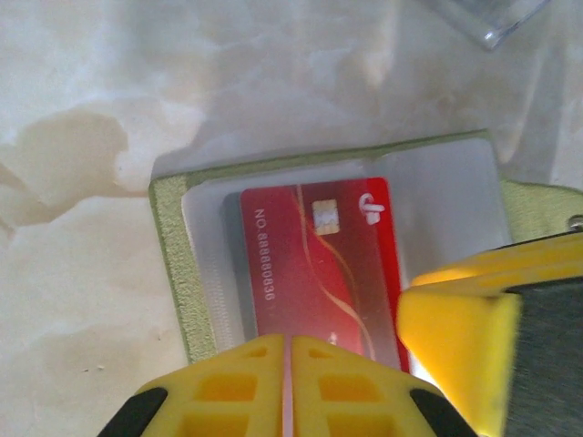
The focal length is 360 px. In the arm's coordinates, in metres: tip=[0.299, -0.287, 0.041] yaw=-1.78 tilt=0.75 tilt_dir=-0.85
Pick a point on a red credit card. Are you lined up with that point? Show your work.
Red credit card: pixel (321, 238)
Going straight down, the gripper lands at: (253, 336)
Offset right in the image ≈ 0.017 m
Offset up in the image ≈ 0.031 m
Image right, in the arm's axes = (cos(yaw), sin(yaw)) = (cos(-1.78), sin(-1.78)) = (-0.208, -0.978)
Image up, in the arm's axes = (-sin(yaw), cos(yaw)) = (0.978, -0.208)
Move = offset right × image right + offset up × image up = 0.017 × (-0.208, -0.978) + 0.031 × (0.978, -0.208) = (0.027, -0.023) m
Goal = tip + move = (0.299, -0.287) + (0.027, -0.023) = (0.326, -0.310) m
Distance to move = √(0.027² + (-0.023)²) = 0.035 m
Lined up (within 0.02 m)? 0.035 ≥ 0.02, so no
